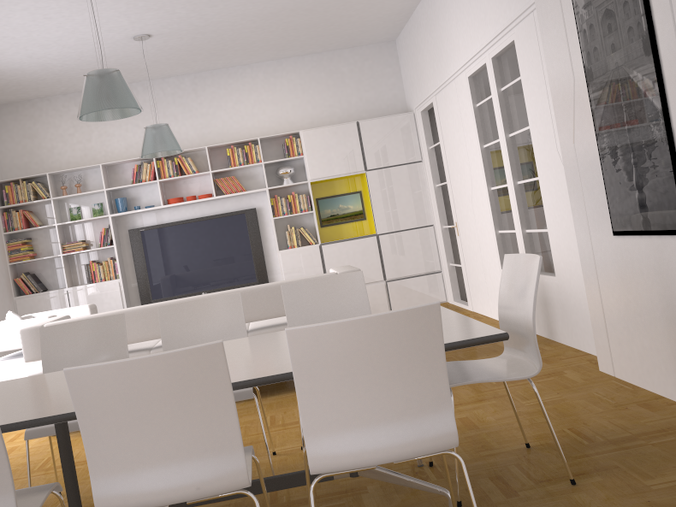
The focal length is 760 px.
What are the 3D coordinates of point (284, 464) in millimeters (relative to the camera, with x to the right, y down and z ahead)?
(-285, 1122, 4061)

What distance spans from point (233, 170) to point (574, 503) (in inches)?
292

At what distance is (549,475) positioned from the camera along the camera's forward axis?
3.29m

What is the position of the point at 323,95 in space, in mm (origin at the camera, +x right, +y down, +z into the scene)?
(-187, -2095, 9976)

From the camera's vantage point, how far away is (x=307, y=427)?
2.35 metres

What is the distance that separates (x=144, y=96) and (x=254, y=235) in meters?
2.33

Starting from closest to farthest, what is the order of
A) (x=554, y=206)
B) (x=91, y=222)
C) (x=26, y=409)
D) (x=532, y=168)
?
1. (x=26, y=409)
2. (x=554, y=206)
3. (x=532, y=168)
4. (x=91, y=222)

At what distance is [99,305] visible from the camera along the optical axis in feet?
30.8

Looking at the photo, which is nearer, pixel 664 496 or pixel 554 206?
pixel 664 496

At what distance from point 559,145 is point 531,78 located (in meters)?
0.61

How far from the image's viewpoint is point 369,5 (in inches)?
321

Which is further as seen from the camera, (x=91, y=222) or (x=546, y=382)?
(x=91, y=222)

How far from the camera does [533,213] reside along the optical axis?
6.22 metres

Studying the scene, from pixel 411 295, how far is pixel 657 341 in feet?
18.6

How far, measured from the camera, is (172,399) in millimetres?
2256

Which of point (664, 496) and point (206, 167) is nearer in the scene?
point (664, 496)

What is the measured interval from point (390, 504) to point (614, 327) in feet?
6.75

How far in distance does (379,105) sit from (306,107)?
3.17 feet

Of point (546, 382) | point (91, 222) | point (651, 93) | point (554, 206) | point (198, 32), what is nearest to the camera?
point (651, 93)

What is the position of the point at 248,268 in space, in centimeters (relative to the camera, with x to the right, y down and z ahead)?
(-116, 20, 977)

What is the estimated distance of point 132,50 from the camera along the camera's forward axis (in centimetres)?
823

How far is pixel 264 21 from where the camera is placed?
8.06 m

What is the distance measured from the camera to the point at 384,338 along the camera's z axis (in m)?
2.28
